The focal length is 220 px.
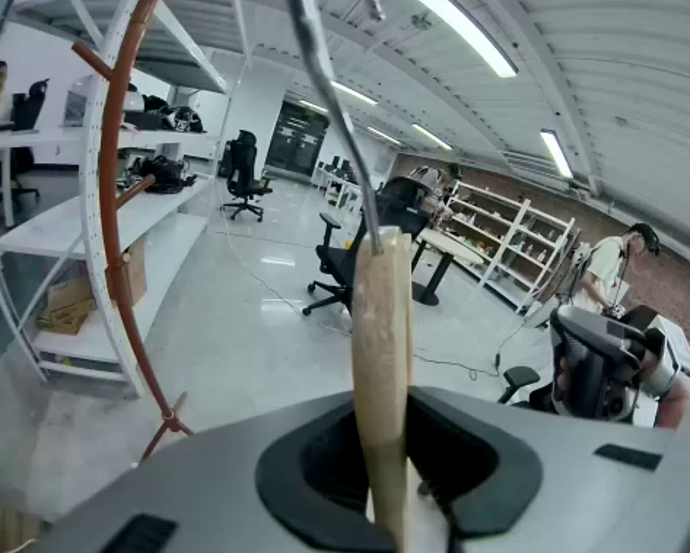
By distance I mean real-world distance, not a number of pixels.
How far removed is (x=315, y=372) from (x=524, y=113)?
3783 millimetres

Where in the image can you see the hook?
(308, 37)

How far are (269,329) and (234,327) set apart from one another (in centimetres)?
21.3

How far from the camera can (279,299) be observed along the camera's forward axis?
5.519 ft

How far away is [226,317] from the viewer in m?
1.355

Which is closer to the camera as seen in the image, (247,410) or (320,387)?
(247,410)

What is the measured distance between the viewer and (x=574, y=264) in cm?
103.5

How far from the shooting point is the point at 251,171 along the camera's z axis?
2573 mm

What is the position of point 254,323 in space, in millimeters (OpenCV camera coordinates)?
(-584, 292, 1392)

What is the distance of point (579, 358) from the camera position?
13.3 cm

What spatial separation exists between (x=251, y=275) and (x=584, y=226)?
16.213ft

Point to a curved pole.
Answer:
(121, 205)

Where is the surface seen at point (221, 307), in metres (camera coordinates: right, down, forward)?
(-0.823, 0.193, 1.409)

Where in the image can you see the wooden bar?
(381,383)

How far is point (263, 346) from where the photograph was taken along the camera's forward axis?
1257mm

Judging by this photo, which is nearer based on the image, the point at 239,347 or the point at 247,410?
the point at 247,410

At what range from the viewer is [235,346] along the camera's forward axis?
1188 millimetres

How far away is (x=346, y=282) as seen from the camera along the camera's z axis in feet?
4.520

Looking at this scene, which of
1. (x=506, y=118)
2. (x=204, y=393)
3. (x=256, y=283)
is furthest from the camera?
(x=506, y=118)

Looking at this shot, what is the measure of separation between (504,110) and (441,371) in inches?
138.79
